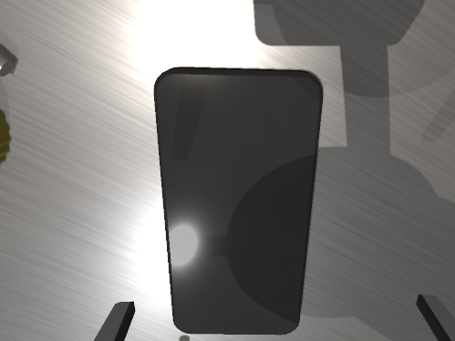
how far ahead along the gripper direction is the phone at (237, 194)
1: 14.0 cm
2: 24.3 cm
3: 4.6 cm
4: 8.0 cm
3

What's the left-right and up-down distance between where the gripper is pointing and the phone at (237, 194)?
1.4 cm left, 1.7 cm up

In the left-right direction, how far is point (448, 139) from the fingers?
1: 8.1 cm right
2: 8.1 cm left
1

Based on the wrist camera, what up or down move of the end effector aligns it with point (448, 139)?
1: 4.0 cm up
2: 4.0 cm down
1

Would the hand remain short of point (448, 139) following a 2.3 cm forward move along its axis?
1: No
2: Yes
2

